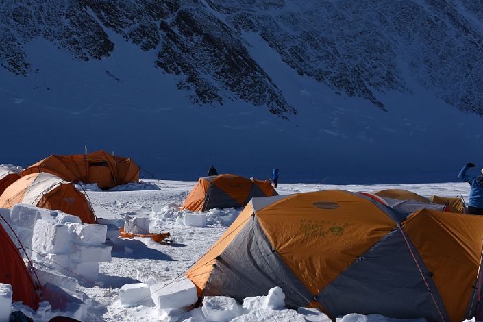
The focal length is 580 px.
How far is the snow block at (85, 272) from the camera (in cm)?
789.1
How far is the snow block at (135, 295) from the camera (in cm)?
650.4
